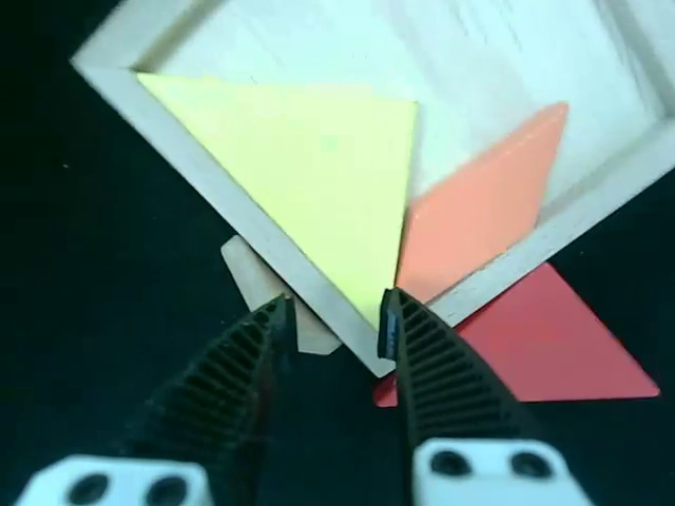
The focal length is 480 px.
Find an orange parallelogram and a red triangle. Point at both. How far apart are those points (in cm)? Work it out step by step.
Orange parallelogram: pixel (481, 207), depth ~ 13.7 cm
Red triangle: pixel (539, 348), depth ~ 15.2 cm
Gap in the image plane ~ 4.9 cm
Depth gap = 15.2 - 13.7 = 1.5 cm
Straight-line distance = sqrt(gap in the image plane**2 + depth gap**2) = sqrt(4.9**2 + 1.5**2) = 5.1 cm
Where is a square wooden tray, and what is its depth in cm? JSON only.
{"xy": [196, 157], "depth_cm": 12.7}
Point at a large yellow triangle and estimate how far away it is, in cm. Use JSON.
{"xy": [316, 169], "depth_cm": 13.1}
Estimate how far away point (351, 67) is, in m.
0.128
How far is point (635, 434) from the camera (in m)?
0.175
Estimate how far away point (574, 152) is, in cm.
13.9
